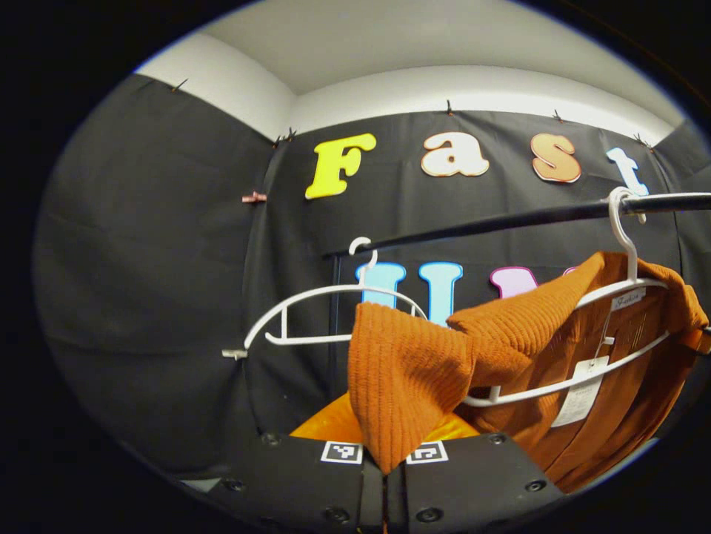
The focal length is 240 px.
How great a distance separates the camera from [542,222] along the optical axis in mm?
169

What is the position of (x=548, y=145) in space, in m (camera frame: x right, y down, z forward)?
(0.680, -0.517, 0.533)

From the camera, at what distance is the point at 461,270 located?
61.2cm

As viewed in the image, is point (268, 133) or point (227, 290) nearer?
point (227, 290)

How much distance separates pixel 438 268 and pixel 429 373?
0.586m

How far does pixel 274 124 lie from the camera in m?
1.253

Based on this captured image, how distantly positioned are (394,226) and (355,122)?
27.94 inches

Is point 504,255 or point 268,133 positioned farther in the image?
point 268,133

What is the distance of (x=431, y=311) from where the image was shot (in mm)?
620

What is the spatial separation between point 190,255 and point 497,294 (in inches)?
41.66

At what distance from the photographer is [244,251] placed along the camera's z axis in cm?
100.0

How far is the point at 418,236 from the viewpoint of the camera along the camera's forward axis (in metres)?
0.304

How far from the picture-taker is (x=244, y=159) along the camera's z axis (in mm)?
1000

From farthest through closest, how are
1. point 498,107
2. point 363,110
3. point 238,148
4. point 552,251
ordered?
1. point 363,110
2. point 238,148
3. point 498,107
4. point 552,251

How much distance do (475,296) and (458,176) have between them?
1.461 ft

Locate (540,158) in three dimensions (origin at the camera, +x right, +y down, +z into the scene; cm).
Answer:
(62.2, -43.9, 54.8)

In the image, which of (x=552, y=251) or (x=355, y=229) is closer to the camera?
(x=552, y=251)

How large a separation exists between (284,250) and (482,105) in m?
1.189

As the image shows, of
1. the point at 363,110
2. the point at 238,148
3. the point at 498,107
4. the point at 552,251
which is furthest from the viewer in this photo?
the point at 363,110

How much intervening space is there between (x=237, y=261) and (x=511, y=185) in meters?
1.112

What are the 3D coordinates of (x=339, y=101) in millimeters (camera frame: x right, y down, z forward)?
(-167, -1362, 1333)

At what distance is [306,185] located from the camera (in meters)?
0.970

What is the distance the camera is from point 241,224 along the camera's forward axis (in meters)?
0.994
